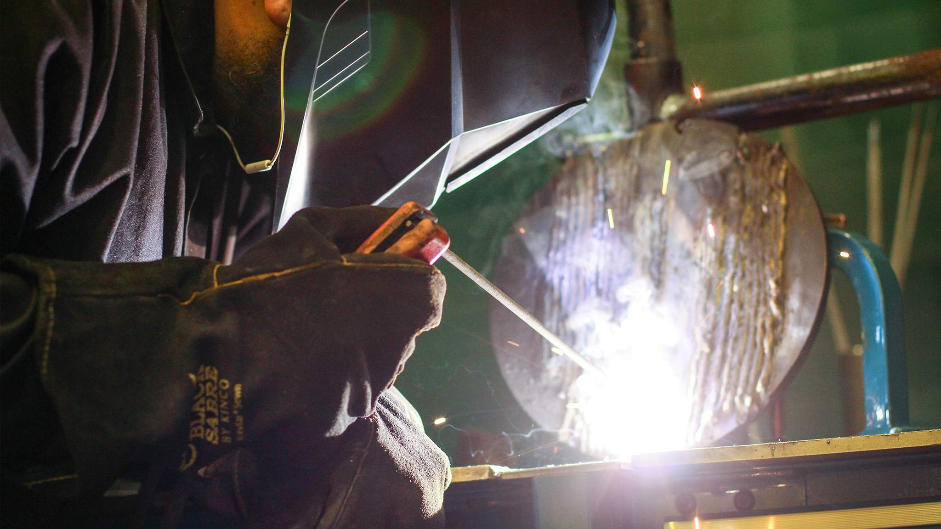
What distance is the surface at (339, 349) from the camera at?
426 mm
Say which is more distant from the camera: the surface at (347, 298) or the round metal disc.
the round metal disc
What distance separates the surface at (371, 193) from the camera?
618 mm
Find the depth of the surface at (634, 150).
885 mm
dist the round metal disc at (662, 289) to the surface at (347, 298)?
452 mm
